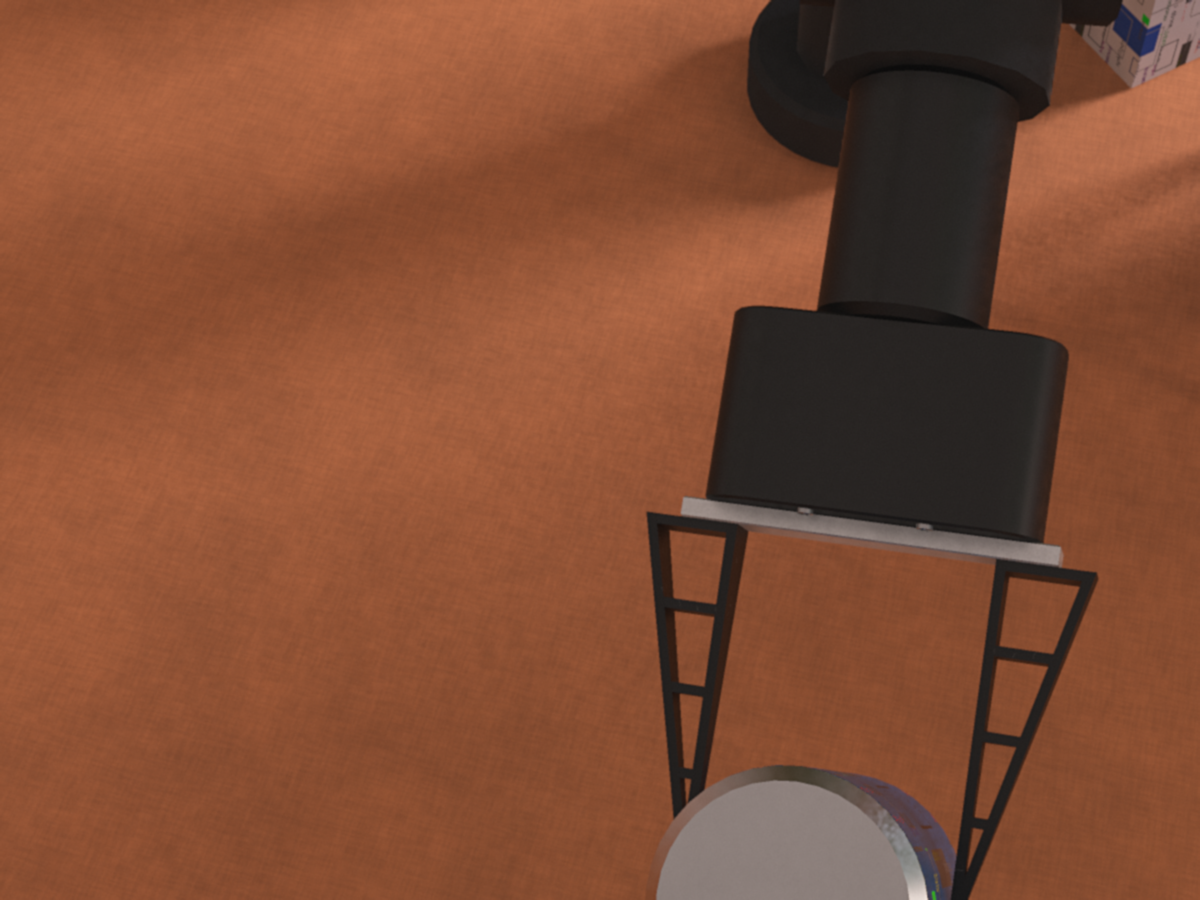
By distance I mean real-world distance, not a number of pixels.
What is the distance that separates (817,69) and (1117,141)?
0.523 ft

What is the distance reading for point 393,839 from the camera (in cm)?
84.0

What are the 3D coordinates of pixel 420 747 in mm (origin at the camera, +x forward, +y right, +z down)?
(862, -75, 125)

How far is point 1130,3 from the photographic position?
102.8 cm

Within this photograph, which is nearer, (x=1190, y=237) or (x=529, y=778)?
(x=529, y=778)

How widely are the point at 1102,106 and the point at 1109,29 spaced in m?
0.040

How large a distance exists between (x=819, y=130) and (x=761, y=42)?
60 millimetres

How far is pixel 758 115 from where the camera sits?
1045mm

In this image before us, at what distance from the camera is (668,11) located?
3.604 ft

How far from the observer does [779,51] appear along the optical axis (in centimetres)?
103.2

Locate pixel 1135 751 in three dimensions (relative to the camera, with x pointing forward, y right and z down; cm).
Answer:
(85.4, 22.3, 12.6)

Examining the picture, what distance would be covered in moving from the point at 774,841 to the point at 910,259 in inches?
6.57

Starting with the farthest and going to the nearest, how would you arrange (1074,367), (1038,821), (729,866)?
(1074,367)
(1038,821)
(729,866)

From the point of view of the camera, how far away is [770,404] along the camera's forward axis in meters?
0.585

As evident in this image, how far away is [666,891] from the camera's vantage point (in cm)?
53.3

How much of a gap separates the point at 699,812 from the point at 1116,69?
25.65 inches

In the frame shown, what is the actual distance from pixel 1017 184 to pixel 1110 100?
0.255ft

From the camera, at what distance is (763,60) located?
1.029m

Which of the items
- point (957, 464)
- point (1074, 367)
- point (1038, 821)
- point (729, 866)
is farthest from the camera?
point (1074, 367)

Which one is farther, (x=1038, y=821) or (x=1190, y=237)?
(x=1190, y=237)

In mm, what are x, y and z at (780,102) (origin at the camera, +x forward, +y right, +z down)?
(1018, 90, -172)

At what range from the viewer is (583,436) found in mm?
948

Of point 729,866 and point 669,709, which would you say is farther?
point 669,709
